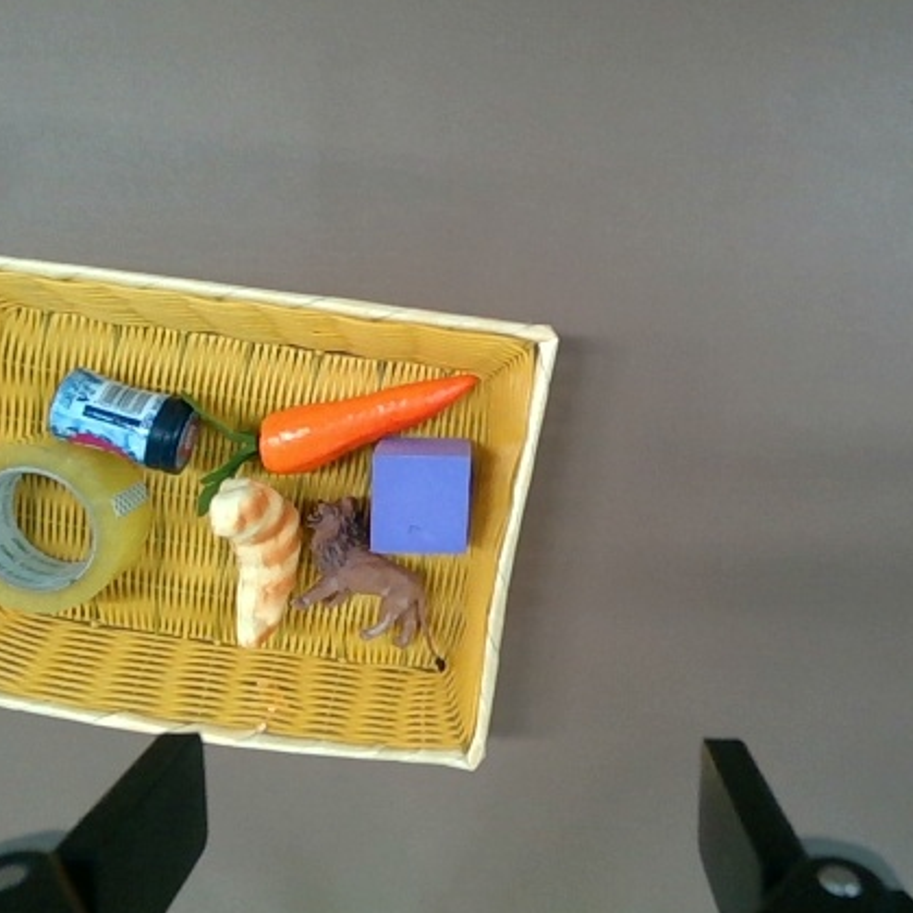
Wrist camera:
Input: If a cloth is pulled across the picture starting from the left edge, which gets covered first: the carrot or the small bottle at (147,425)?
Output: the small bottle
Input: To carry the small bottle at (147,425) over to the carrot, should the arm head toward the left side of the frame?
Output: no
